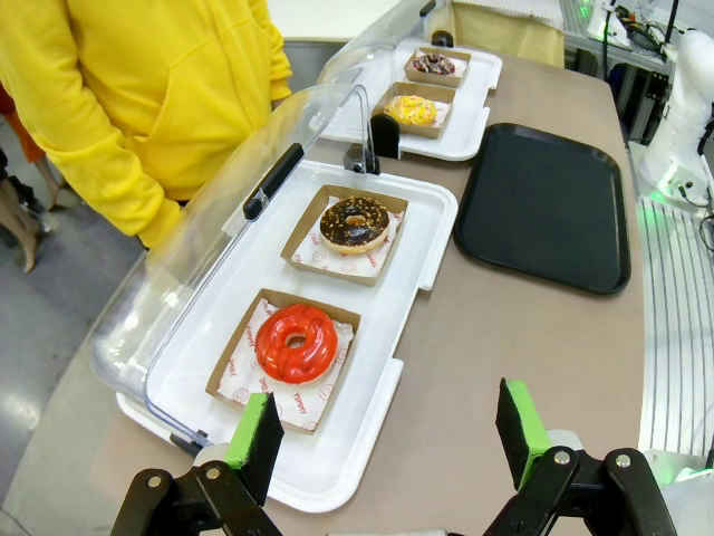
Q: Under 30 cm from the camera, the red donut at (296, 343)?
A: No
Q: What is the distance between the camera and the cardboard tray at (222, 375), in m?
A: 0.430 m
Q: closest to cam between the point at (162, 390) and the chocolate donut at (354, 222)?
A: The point at (162, 390)
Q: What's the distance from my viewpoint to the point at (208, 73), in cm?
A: 52.9 cm
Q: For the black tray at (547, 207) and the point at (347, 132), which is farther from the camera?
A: The point at (347, 132)
